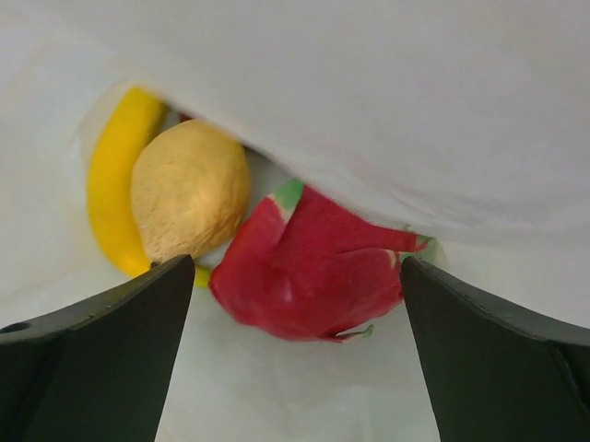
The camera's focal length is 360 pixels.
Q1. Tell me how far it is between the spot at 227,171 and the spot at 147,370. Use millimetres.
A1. 132 mm

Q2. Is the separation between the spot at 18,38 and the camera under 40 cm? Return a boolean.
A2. true

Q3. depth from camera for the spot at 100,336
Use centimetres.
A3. 8.4 cm

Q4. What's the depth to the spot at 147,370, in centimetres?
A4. 10.8 cm

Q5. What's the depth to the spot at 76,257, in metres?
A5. 0.247 m

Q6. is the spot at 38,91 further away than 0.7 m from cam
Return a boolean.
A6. false

